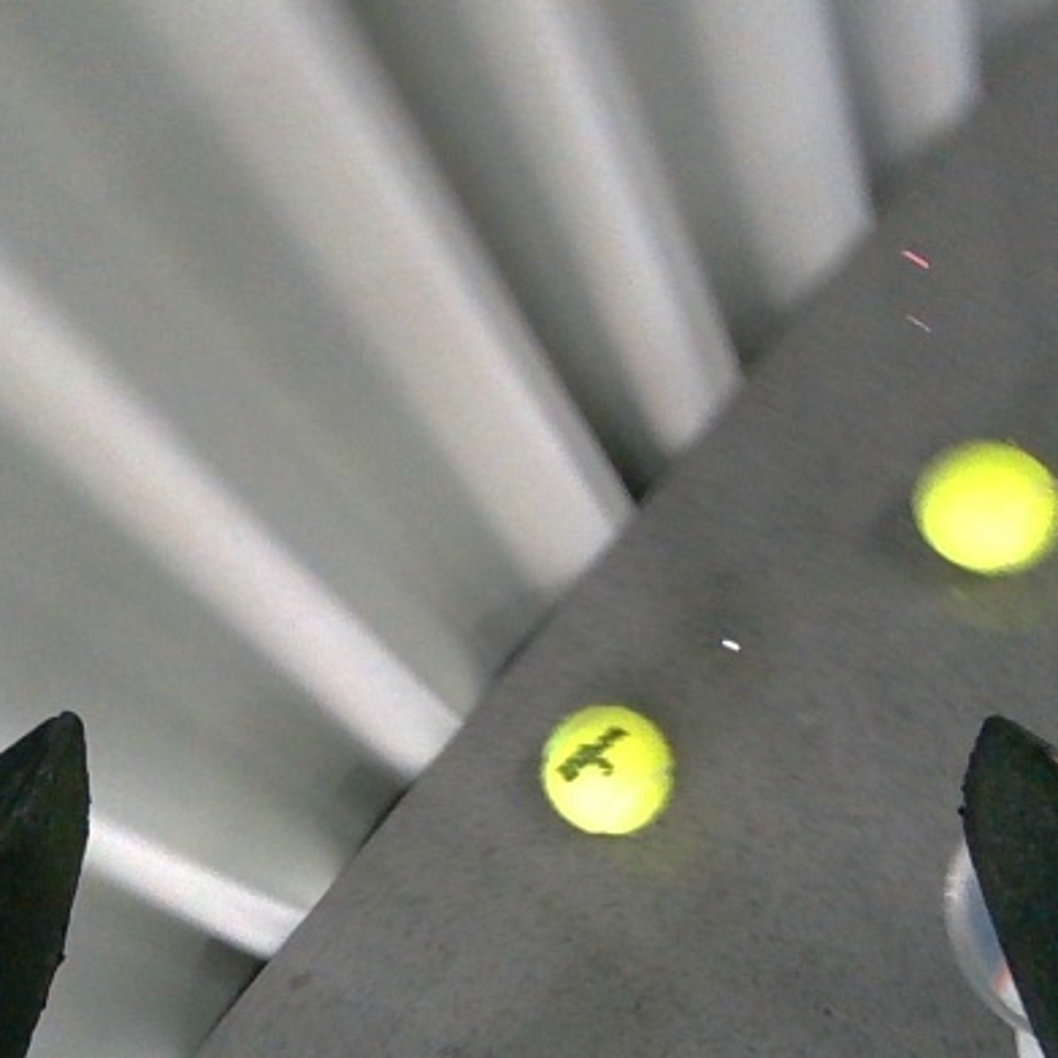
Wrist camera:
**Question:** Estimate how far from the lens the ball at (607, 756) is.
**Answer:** 576 millimetres

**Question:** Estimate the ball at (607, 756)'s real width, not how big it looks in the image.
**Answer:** 70 millimetres

